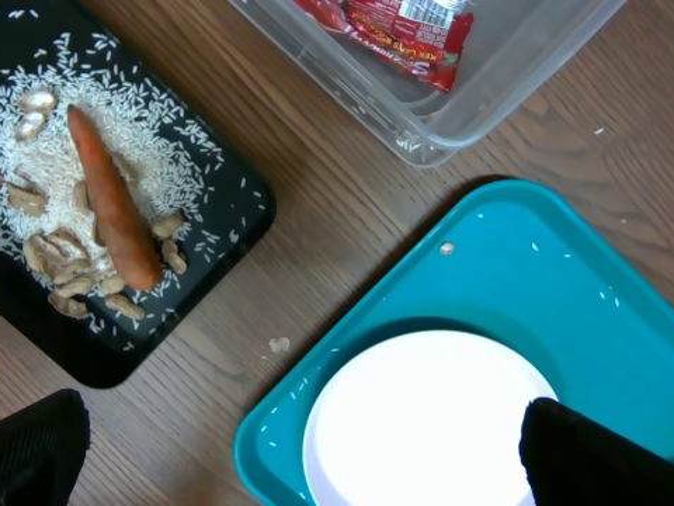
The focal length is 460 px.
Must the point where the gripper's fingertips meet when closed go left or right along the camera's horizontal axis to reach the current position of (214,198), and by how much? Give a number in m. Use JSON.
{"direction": "left", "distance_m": 0.078}

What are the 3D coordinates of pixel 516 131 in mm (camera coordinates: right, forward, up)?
(119, 313, 81)

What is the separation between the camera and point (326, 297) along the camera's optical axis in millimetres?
328

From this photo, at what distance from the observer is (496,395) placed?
13.20 inches

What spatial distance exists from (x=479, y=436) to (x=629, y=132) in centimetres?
23.4

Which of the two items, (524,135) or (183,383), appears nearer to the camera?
(524,135)

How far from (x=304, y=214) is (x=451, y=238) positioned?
103 millimetres

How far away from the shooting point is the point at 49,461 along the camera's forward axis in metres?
0.078

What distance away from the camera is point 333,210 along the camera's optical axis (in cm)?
31.8

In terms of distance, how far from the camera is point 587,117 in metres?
0.312

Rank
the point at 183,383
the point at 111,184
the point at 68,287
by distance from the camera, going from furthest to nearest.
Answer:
the point at 183,383, the point at 68,287, the point at 111,184

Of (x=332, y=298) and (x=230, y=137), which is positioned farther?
(x=332, y=298)

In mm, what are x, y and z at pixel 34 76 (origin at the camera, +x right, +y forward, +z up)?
(-203, 291, 118)

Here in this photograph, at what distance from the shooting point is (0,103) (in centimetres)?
29.3

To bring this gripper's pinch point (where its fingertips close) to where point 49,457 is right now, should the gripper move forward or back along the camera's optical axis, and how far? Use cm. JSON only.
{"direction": "back", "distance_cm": 1.7}

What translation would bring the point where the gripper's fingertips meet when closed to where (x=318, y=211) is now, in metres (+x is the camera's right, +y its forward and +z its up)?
(-0.006, 0.223, 0.063)

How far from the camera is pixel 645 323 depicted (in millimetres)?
335

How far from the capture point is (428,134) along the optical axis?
21.1cm

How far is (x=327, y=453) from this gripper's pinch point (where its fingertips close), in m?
0.268

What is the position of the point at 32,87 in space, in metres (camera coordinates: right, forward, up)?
(-0.205, 0.292, 0.111)

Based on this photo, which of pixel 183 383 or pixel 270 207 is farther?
pixel 183 383

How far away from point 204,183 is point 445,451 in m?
0.262

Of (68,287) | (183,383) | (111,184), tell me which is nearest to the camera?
(111,184)

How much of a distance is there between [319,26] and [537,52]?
142mm

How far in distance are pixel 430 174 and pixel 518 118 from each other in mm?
68

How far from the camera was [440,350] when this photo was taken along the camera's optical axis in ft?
1.072

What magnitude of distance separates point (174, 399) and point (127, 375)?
4.6 cm
